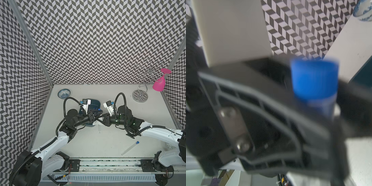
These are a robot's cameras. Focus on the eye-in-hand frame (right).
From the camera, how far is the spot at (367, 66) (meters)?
0.228 m
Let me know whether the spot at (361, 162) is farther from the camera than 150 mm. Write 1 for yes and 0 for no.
1
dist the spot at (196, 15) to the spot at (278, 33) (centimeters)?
45.5 cm
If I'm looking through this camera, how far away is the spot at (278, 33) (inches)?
19.4 in
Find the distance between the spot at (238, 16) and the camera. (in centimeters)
9.1 cm
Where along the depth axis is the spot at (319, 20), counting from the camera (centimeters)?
49.1 cm
